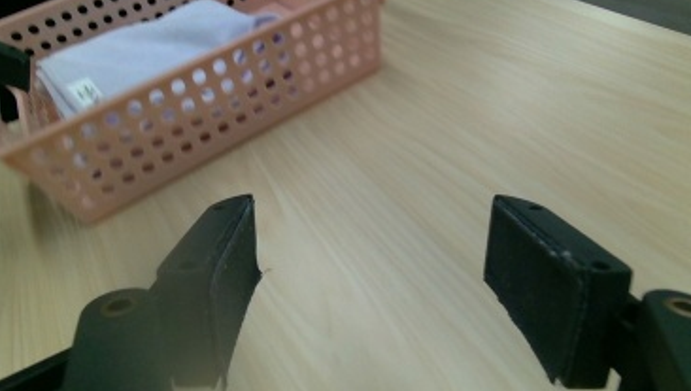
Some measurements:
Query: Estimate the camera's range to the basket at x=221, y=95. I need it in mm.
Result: 283 millimeters
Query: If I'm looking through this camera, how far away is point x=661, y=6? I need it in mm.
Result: 1370 millimeters
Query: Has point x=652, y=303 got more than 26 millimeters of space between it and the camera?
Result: yes
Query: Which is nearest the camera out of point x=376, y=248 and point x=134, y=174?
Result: point x=376, y=248
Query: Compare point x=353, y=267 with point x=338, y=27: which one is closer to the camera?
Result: point x=353, y=267
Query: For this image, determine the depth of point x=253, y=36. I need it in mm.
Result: 273 millimeters
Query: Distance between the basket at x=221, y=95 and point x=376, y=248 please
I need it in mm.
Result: 150 millimeters
